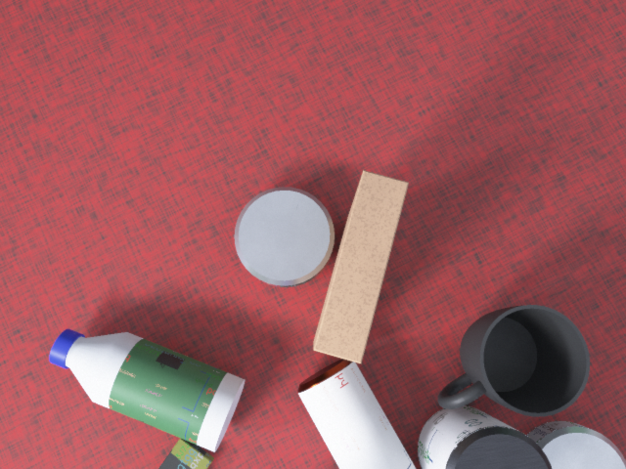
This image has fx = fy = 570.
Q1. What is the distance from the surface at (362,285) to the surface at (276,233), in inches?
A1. 5.9

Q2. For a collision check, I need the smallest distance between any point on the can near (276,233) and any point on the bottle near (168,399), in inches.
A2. 3.1

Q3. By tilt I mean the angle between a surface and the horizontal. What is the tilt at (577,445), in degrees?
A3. 0

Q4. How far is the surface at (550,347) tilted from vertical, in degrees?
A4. 6

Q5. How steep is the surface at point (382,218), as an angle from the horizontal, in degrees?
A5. 0

